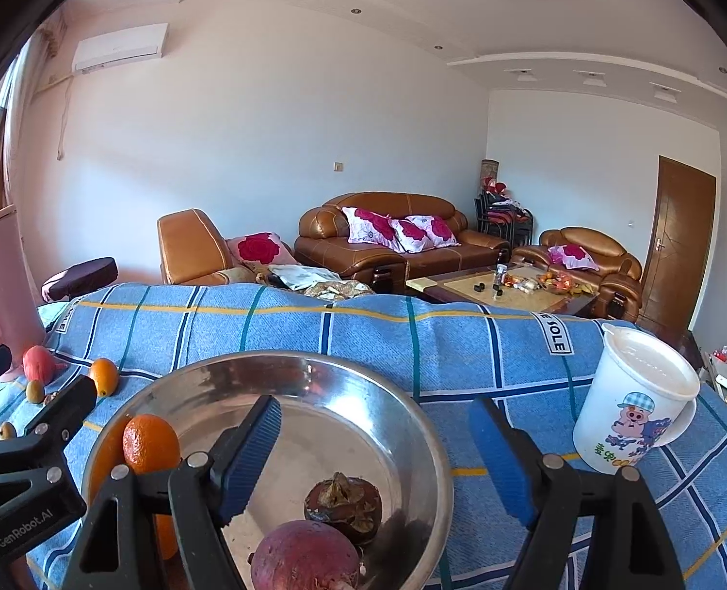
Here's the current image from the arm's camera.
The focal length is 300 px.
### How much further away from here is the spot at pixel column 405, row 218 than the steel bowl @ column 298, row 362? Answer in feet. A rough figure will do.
9 feet

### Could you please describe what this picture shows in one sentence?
A robot gripper is positioned over a blue plaid cloth holding a shiny metal bowl of produce and a white cup, with a living room of brown leather sofas behind.

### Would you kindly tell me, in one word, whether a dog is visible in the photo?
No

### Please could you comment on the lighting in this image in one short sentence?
The room is brightly lit, with daylight seeming to come from the left.

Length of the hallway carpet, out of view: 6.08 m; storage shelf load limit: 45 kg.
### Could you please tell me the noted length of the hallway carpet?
6.08 m

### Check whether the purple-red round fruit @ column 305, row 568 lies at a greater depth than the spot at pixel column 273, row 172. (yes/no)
no

